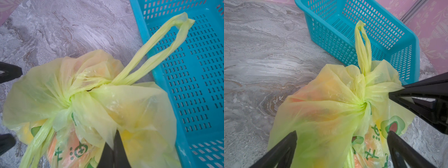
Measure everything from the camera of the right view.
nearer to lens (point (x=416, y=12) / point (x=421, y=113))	Point (x=421, y=113)
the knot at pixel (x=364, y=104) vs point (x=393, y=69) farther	Point (x=393, y=69)
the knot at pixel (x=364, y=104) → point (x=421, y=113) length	8.2 cm
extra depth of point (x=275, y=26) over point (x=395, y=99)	13.8 cm
